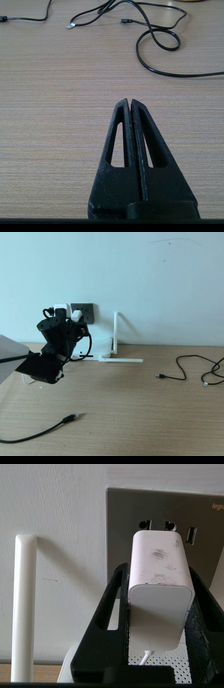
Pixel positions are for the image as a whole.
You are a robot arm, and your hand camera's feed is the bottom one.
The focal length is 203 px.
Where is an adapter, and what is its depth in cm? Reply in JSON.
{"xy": [160, 588], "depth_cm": 9.3}
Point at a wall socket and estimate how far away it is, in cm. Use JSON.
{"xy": [211, 545], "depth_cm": 15.0}
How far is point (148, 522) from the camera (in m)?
0.140
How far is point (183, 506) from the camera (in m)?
0.134
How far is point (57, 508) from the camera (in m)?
0.142
